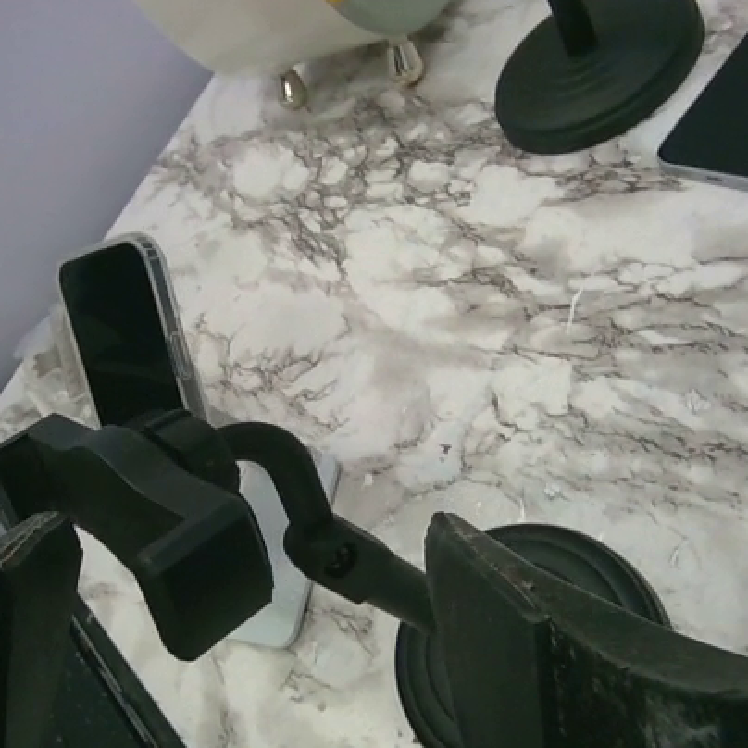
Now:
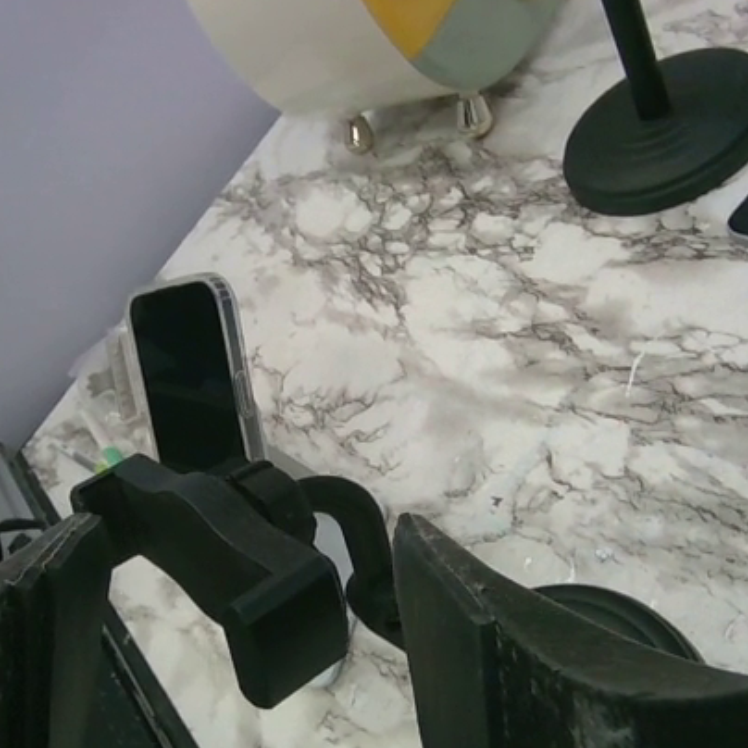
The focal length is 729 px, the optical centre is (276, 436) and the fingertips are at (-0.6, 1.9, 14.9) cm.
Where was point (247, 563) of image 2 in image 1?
[160, 511]
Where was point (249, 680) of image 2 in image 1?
[168, 631]
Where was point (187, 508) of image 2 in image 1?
[100, 462]
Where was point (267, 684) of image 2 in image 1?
[189, 634]
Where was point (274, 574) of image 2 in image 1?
[187, 520]
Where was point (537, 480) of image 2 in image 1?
[484, 424]
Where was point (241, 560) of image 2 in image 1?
[154, 509]
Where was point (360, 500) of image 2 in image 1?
[286, 445]
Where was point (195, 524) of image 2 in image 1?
[108, 478]
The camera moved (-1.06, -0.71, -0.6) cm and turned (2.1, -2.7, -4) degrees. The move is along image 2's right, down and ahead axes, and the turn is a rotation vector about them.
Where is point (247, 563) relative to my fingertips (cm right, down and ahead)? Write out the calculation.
Same point in image 1: (160, 511)
Lens distortion: small
Without the rotation = (160, 511) rotated by (-2.1, 2.7, 4) degrees = (189, 530)
Parallax in x = 189 − 247 = -58 px
Pixels from centre = 189 − 276 = -87 px
Depth = (focal length × move right − pixels from centre × move ahead) / parallax = (729 × (-1.06) − (-87) × (-0.6)) / (-58) = (-772.74 − 52.2) / (-58) = -824.94 / (-58) = 14.2 cm
Right of the camera = (x − centre x) × depth / focal length = (247 − 276) × 14.2 / 729 = -0.6 cm
Down from the camera = (y − centre y) × depth / focal length = (563 − 436) × 14.2 / 729 = 2.5 cm
Offset = (right, down, depth) − fingertips = (-0.6, 2.5, 14.2) − (-0.6, 1.9, 14.9) = (0.0, 0.6, -0.7) cm
Between the fingers? yes
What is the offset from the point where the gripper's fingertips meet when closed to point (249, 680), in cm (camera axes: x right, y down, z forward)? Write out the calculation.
Same point in image 1: (168, 631)
Lens distortion: small
Without the rotation = (168, 631) rotated by (-2.1, 2.7, 4) degrees = (188, 652)
Parallax in x = 188 − 249 = -61 px
Pixels from centre = 188 − 276 = -88 px
Depth = (focal length × move right − pixels from centre × move ahead) / parallax = (729 × (-1.06) − (-88) × (-0.6)) / (-61) = (-772.74 − 52.8) / (-61) = -825.54 / (-61) = 13.5 cm
Right of the camera = (x − centre x) × depth / focal length = (249 − 276) × 13.5 / 729 = -0.5 cm
Down from the camera = (y − centre y) × depth / focal length = (680 − 436) × 13.5 / 729 = 4.5 cm
Offset = (right, down, depth) − fingertips = (-0.5, 4.5, 13.5) − (-0.6, 1.9, 14.9) = (0.1, 2.6, -1.4) cm
Between the fingers? maybe
